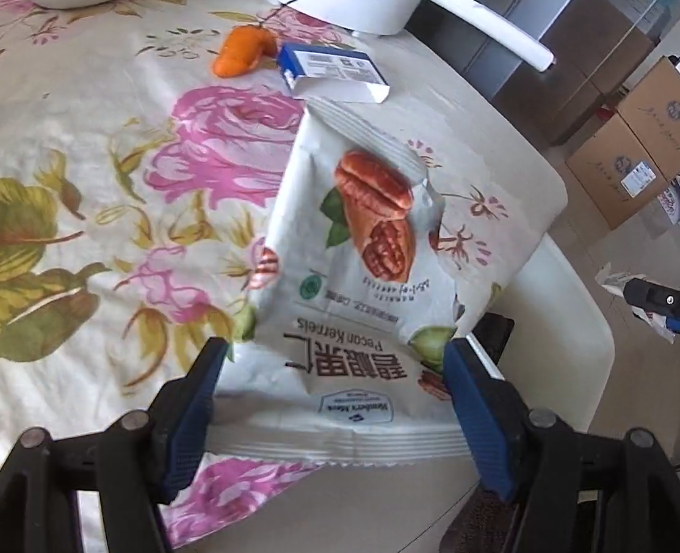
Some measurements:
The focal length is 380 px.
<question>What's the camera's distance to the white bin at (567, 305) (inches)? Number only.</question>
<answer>17.0</answer>
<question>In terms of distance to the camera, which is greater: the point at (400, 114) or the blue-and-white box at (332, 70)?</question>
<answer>point at (400, 114)</answer>
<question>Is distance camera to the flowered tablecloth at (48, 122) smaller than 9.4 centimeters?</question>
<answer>nope</answer>
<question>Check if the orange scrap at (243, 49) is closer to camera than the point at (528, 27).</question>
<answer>yep</answer>
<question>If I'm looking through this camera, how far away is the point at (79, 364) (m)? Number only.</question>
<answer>0.146</answer>
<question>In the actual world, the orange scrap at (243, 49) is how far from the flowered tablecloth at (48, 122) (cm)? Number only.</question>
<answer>16.6</answer>
